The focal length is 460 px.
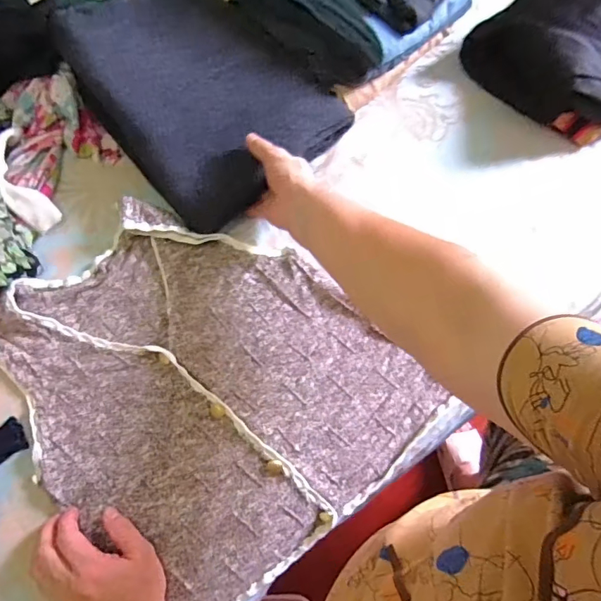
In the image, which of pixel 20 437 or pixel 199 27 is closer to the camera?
pixel 20 437

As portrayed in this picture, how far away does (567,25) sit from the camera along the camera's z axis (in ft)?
2.075

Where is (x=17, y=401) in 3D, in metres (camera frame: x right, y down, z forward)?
(-0.329, 0.119, 0.525)

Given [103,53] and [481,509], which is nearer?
[481,509]

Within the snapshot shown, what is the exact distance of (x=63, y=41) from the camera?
600mm

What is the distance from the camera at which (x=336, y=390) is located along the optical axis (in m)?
0.517

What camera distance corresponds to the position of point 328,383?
0.520 meters

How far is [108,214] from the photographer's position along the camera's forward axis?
0.618 m

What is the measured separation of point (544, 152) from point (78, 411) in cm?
68.2

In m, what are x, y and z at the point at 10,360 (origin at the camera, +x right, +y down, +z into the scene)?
(-0.341, 0.073, 0.536)

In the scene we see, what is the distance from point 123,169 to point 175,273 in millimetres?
179

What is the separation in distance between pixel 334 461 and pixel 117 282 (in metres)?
0.340

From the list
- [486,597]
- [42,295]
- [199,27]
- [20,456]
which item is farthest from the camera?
[199,27]

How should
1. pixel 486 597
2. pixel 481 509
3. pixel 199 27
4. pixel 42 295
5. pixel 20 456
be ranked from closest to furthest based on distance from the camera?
pixel 486 597 < pixel 481 509 < pixel 20 456 < pixel 42 295 < pixel 199 27

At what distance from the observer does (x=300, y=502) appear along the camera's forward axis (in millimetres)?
487

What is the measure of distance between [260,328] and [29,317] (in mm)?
270

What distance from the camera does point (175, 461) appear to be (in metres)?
0.490

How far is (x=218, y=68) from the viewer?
0.614m

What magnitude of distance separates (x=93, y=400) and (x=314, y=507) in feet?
0.917

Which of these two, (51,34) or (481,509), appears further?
(51,34)

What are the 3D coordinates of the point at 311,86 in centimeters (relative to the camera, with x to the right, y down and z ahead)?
(1.4, -27.7, 62.7)

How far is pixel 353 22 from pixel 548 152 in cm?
31.0

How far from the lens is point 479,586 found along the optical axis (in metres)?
0.249
